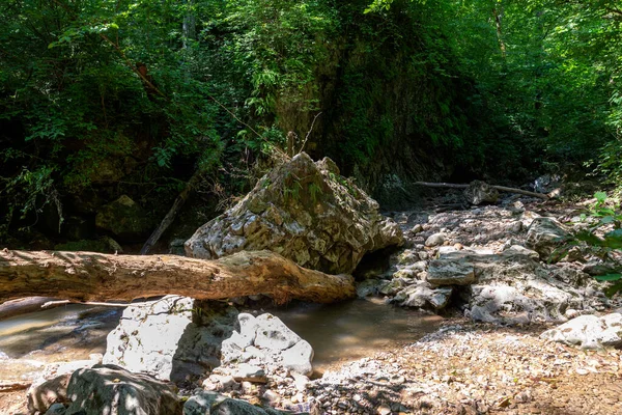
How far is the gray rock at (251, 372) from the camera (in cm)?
326.4
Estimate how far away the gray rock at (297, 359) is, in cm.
360.4
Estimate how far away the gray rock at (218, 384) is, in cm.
322.9
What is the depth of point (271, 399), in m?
2.998
